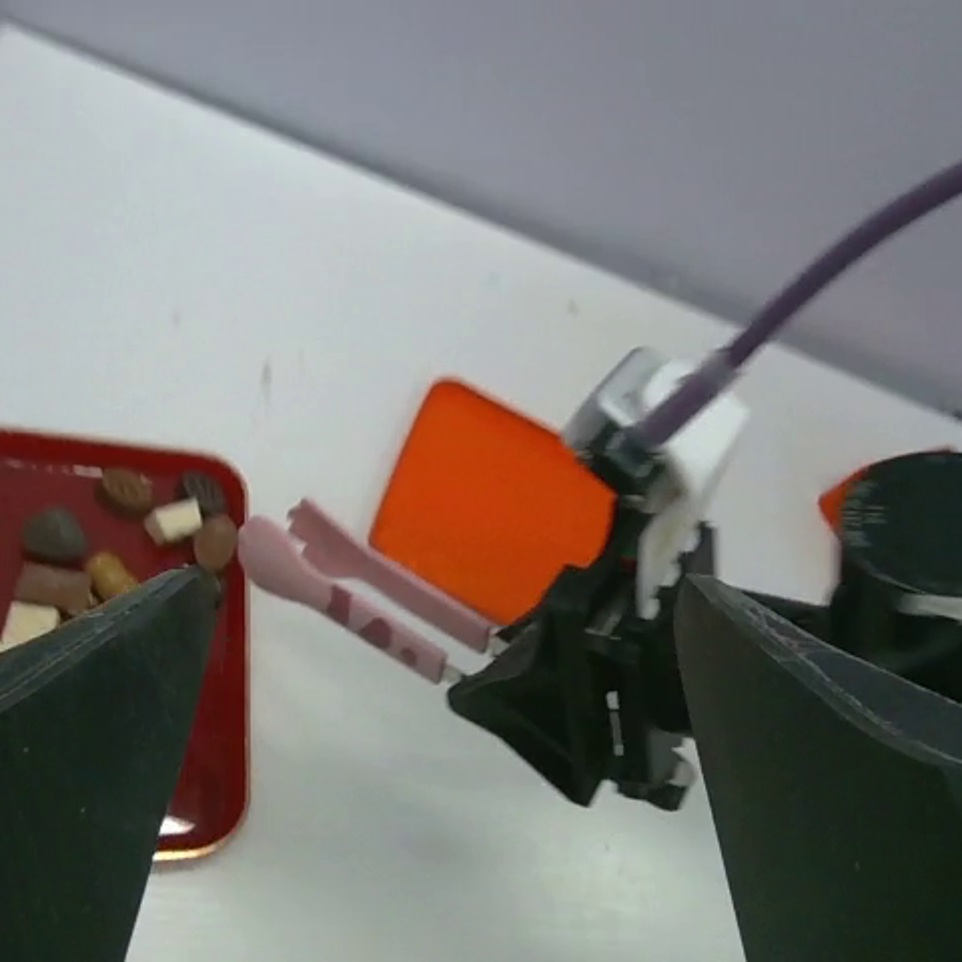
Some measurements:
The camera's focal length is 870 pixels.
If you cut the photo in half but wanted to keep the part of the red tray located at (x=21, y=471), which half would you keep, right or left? left
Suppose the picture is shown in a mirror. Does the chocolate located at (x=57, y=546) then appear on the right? yes
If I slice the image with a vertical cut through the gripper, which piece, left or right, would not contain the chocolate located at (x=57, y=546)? right
